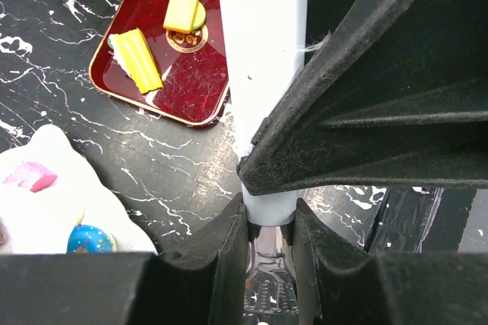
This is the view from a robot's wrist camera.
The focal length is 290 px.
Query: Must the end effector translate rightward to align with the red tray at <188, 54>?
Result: no
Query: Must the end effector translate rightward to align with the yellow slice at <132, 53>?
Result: no
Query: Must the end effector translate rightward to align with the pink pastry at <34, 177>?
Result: no
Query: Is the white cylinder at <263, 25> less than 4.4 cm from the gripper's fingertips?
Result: no
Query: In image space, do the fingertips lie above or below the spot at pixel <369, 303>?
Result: above
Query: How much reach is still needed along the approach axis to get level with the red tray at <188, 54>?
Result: ~283 mm
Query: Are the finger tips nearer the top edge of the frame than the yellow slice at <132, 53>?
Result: no
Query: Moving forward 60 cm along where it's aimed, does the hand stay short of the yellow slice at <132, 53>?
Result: no
